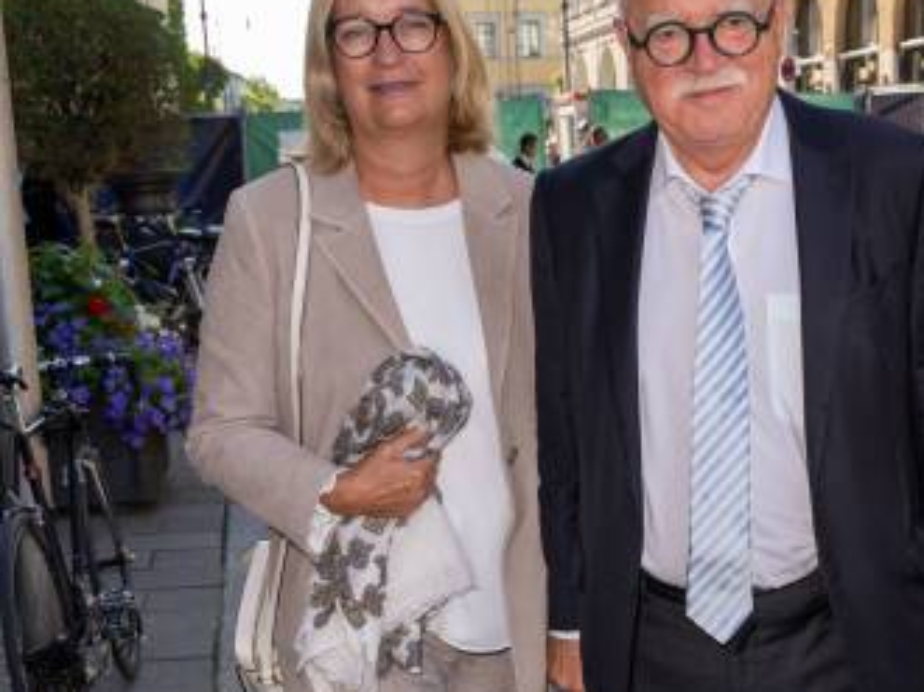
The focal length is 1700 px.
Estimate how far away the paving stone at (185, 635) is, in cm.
647.5
